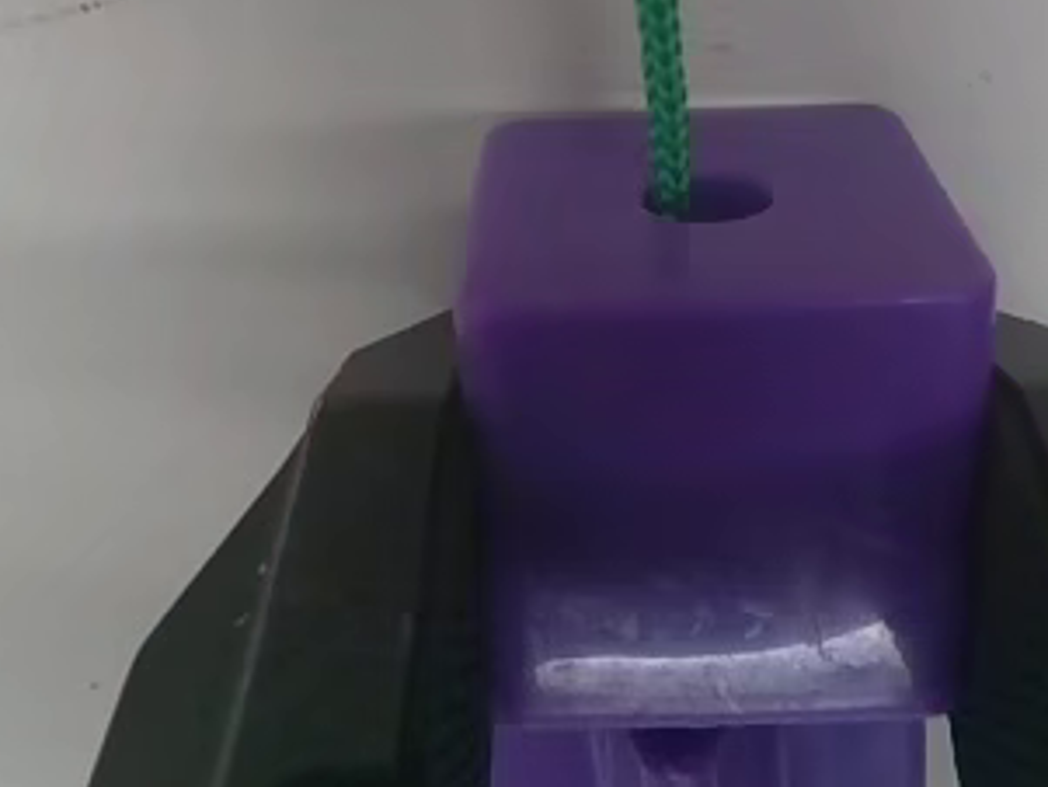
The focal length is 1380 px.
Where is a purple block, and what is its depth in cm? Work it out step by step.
Location: (729, 412)
Edge pixels: (479, 427), (980, 407)
Span in pixels = √((980 - 479)² + (427 - 407)²) = 501 px
True span ≈ 2.8 cm
Distance from the camera = focal length · true span / span in pixels = 1380 · 2.8 / 501 = 7.7 cm
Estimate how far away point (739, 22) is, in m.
0.093
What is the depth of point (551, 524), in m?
0.078
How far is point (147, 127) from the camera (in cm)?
9.8
